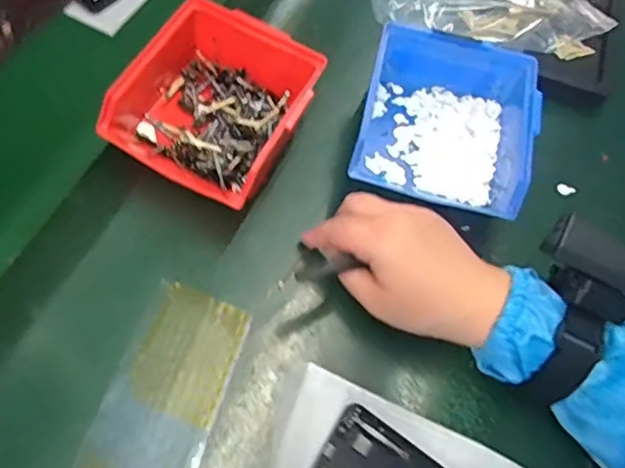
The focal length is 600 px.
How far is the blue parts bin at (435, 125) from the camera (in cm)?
46.6
